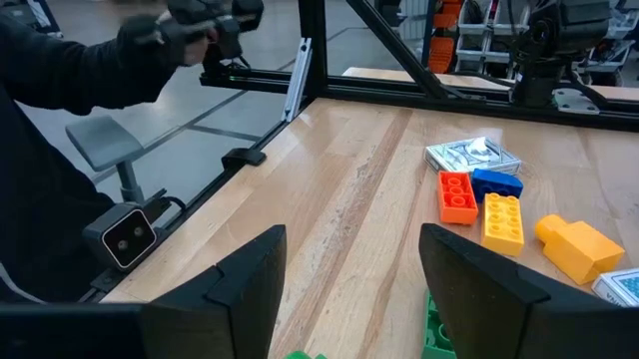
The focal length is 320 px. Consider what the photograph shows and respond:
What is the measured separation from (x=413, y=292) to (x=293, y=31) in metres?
4.132

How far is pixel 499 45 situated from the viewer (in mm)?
2219

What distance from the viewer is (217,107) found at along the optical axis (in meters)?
2.663

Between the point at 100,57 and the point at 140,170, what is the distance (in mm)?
1667

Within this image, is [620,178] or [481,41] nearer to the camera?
[620,178]

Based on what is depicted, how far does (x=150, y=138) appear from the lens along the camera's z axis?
2.281 metres

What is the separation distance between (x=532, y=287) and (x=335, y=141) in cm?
42.6

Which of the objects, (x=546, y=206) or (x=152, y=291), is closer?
(x=152, y=291)

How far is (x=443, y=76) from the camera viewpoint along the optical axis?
639 mm

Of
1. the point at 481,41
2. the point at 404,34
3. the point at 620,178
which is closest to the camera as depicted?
the point at 620,178

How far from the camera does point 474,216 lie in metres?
0.313

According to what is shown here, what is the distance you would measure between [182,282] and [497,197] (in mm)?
314

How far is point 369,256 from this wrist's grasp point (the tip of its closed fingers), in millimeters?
204

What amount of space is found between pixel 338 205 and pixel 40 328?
33.2 centimetres

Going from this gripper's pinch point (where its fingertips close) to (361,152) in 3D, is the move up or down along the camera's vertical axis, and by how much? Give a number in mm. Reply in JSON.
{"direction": "up", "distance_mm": 59}

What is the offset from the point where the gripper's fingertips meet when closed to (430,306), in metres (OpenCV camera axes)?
(0.070, 0.073, 0.126)

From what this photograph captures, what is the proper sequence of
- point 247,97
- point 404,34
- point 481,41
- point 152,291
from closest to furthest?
point 152,291
point 481,41
point 404,34
point 247,97

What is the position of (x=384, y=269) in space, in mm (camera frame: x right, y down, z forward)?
(57, 79, 289)

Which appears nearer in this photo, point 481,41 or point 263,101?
point 481,41

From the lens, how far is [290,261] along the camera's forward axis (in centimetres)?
30.3

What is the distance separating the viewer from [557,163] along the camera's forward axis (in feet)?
1.325

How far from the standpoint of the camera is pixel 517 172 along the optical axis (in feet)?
1.289

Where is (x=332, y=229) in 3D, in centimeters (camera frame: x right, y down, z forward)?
(1.2, 5.0, 33.3)

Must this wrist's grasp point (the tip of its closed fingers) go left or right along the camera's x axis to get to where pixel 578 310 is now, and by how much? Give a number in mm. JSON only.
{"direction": "right", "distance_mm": 30}

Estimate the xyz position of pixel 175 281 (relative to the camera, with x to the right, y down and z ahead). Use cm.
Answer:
(-13.2, 9.1, 29.1)

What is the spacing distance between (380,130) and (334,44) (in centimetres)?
349.3

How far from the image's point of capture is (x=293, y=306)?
0.869 ft
